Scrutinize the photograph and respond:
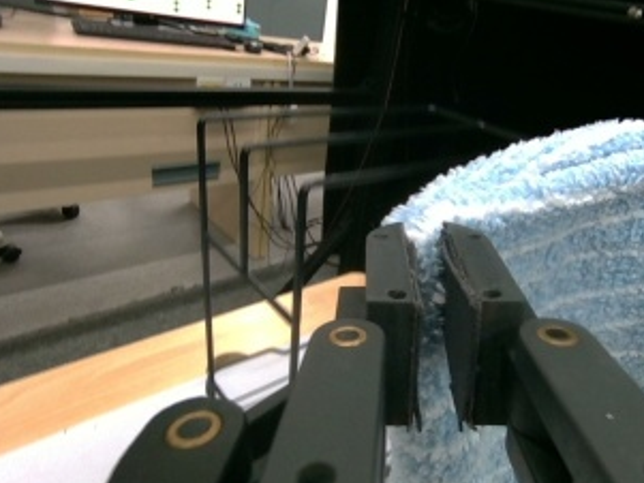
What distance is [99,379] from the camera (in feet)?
1.51

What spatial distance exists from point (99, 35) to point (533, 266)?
58.45 inches

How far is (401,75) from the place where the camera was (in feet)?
4.33

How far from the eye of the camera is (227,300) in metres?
1.58

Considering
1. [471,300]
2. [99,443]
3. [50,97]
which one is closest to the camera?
[471,300]

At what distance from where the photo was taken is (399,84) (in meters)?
1.33

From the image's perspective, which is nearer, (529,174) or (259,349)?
(529,174)

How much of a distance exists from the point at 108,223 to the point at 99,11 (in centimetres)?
78.6

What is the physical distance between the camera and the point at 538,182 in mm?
126

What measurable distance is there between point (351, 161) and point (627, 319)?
4.338 feet

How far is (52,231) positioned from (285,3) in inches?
124.35

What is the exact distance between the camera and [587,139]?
13.7 centimetres

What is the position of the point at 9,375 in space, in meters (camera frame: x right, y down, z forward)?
(-0.759, 0.328, 1.228)

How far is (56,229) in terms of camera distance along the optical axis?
1837 mm

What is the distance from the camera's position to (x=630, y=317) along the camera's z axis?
15.6cm

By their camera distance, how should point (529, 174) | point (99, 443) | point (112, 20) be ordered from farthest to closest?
1. point (112, 20)
2. point (99, 443)
3. point (529, 174)

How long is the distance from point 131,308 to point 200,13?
0.99 m

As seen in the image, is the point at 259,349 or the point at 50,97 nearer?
the point at 259,349

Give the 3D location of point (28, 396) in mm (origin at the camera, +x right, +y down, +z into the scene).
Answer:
(-254, 136, 436)

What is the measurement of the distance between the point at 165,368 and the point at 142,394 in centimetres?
3.6

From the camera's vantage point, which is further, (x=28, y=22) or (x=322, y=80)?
(x=322, y=80)

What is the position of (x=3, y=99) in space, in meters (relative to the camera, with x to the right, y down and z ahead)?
(-0.550, -0.248, 0.869)

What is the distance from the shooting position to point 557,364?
60 mm
